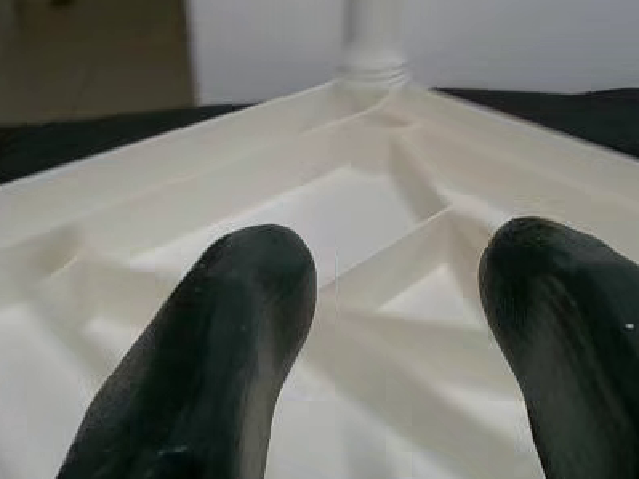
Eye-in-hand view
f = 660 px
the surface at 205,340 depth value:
2.6 inches
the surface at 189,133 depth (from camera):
13.7 inches
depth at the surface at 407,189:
14.9 inches
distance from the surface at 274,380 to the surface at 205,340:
0.6 inches
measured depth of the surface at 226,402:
2.5 inches
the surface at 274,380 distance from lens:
3.1 inches
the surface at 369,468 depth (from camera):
8.0 inches
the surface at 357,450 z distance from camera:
8.2 inches
